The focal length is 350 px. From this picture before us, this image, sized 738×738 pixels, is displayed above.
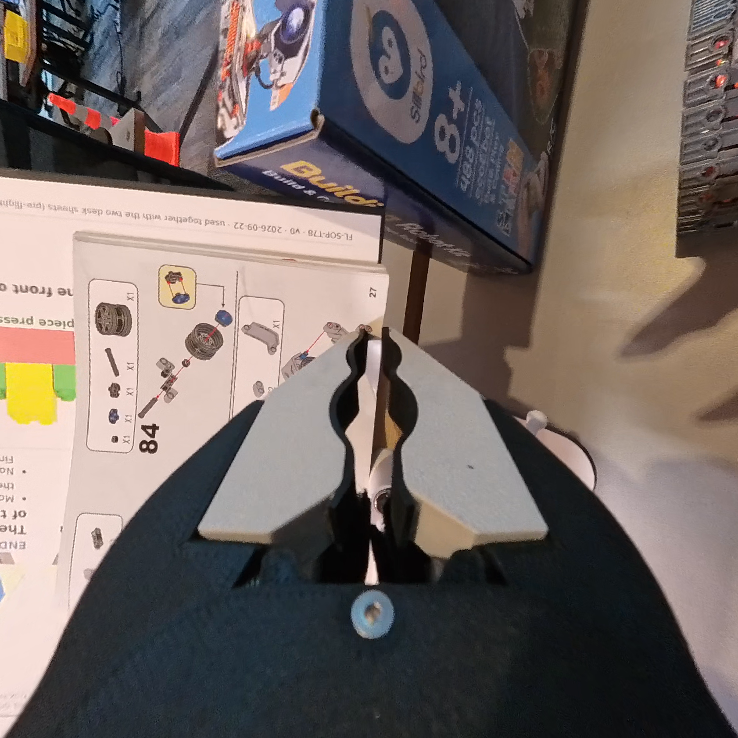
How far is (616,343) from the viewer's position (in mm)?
236

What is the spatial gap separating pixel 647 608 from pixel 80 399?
186 mm

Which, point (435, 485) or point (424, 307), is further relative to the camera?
point (424, 307)

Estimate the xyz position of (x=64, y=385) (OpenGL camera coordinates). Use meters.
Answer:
(-0.123, -0.007, -0.146)

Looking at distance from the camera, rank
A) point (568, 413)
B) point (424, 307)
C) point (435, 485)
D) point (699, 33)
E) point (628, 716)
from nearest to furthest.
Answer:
1. point (628, 716)
2. point (435, 485)
3. point (699, 33)
4. point (568, 413)
5. point (424, 307)

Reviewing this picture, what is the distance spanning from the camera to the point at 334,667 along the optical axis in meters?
0.044

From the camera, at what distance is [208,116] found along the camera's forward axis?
2307mm

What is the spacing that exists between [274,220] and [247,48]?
52 millimetres

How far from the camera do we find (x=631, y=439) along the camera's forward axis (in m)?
0.231

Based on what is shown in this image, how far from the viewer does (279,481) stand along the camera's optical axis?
0.073m

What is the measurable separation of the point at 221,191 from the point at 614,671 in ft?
0.556

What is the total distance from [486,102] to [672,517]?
0.263 m

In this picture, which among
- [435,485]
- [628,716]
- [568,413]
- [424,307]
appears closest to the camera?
[628,716]

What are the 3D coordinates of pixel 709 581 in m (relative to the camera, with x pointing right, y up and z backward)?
(0.204, -0.127, -0.207)

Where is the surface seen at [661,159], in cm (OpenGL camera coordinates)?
(18.3, 13.1, -21.7)

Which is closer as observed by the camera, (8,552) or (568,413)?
(8,552)

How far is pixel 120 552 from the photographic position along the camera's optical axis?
0.201 ft

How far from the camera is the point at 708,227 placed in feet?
0.598

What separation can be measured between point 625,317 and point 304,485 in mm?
251

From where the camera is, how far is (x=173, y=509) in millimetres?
68

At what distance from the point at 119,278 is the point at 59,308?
0.026m

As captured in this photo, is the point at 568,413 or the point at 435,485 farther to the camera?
the point at 568,413

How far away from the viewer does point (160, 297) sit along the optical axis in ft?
0.470
